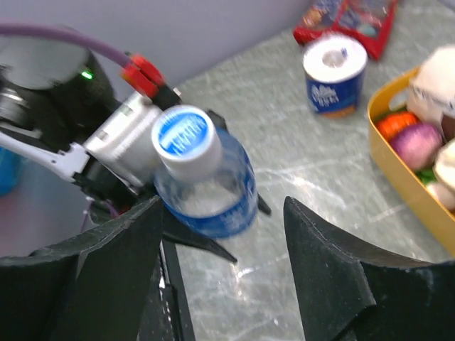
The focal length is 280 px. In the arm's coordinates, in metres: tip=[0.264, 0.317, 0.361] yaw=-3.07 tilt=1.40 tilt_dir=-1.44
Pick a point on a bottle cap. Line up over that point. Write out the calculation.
Bottle cap: pixel (185, 140)
Going straight down, the gripper lands at: (234, 215)
Error right in the image ≈ -0.005 m
Error up in the image ≈ 0.016 m
Image right, in the arm's axes = (cos(yaw), sin(yaw)) = (cos(-3.07), sin(-3.07)) = (-0.997, -0.072)
Image up, in the arm's axes = (-sin(yaw), cos(yaw)) = (0.072, -0.997)
Move = error right · image right + error up · image up = -0.005 · (-0.997, -0.072) + 0.016 · (0.072, -0.997) = (0.006, -0.016) m
New position = tip + move = (0.264, 0.317) + (0.006, -0.016) = (0.270, 0.301) m
Length of the move = √(0.006² + (-0.016)²) = 0.017 m
Lined up before the move (within 0.02 m)? 0.017 < 0.02, so yes
